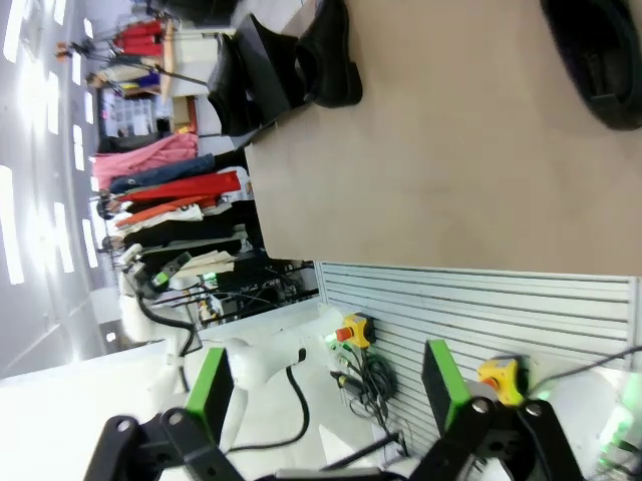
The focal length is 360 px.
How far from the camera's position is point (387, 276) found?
90.3 centimetres

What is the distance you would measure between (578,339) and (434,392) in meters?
0.514

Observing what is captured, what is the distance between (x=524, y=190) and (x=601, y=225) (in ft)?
0.353

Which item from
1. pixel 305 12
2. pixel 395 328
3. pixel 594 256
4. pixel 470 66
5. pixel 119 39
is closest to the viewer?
pixel 594 256

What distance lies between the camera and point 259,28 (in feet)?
2.228

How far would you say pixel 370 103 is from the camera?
59.7cm

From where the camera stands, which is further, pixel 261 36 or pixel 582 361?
pixel 261 36

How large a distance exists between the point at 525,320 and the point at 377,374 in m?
0.536

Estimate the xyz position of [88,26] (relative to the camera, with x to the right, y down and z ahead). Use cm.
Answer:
(-392.6, -373.0, 442.8)

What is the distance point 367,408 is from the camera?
1.059m

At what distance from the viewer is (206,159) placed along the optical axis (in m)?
2.158

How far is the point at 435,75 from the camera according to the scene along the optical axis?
0.457 meters

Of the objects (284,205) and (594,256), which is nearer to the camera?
(594,256)

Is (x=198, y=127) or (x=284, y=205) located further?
(x=198, y=127)

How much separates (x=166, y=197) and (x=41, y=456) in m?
1.563

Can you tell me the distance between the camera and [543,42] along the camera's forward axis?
0.304 metres

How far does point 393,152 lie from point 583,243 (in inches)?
13.25

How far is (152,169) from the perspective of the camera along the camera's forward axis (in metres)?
1.932

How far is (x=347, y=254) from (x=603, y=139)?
0.562 meters

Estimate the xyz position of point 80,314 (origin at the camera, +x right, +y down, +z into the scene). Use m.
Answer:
(-3.235, 0.903, 4.107)

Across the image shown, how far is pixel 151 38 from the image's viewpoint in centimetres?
319.3

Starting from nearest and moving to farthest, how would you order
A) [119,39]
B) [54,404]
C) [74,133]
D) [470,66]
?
[470,66] < [54,404] < [119,39] < [74,133]

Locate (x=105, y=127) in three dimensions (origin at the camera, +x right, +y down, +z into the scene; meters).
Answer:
(-3.446, -1.912, 4.912)
